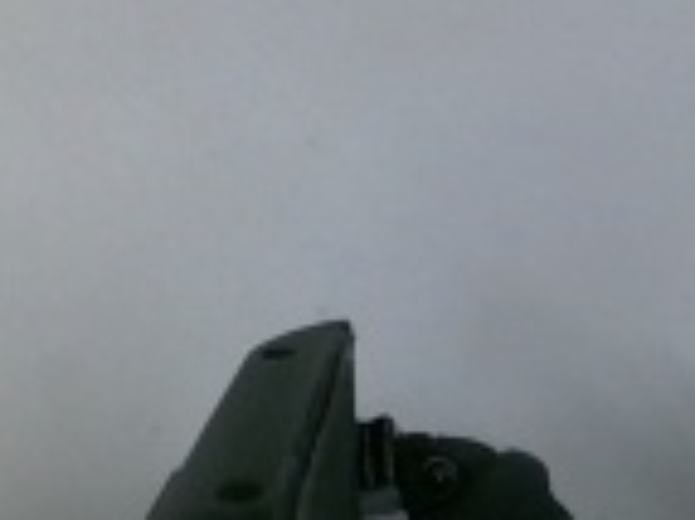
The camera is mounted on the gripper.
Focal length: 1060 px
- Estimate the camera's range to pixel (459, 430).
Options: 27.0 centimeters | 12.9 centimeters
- 12.9 centimeters
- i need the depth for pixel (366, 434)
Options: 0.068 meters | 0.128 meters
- 0.128 meters
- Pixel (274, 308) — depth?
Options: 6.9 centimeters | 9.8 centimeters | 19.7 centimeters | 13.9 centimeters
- 13.9 centimeters
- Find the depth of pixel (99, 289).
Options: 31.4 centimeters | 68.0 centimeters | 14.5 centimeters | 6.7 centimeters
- 14.5 centimeters
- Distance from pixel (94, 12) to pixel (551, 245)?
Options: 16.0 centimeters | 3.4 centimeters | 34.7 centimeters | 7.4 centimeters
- 7.4 centimeters
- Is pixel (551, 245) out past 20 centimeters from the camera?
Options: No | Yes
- No
